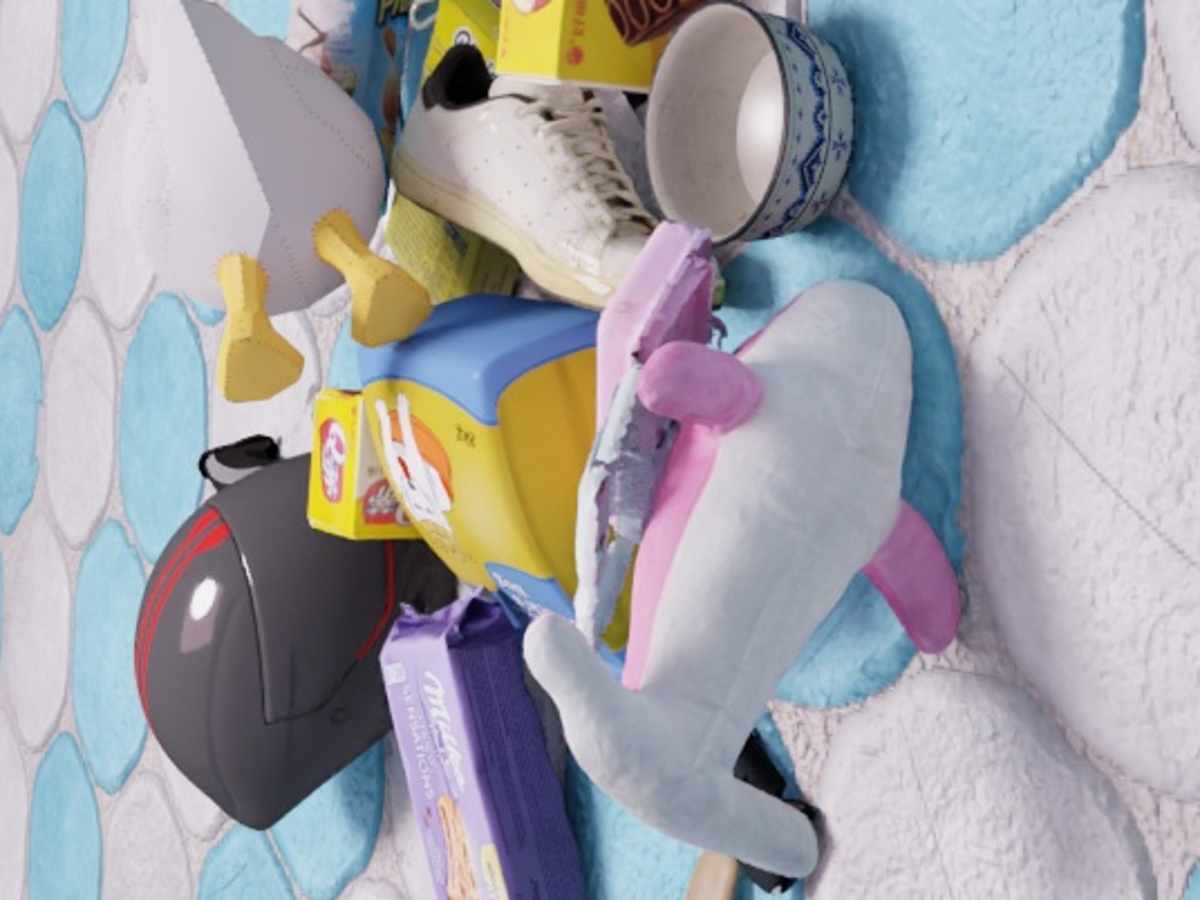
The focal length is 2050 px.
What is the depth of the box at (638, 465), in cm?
94.4
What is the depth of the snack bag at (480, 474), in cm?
111.6
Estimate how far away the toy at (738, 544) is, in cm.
86.5
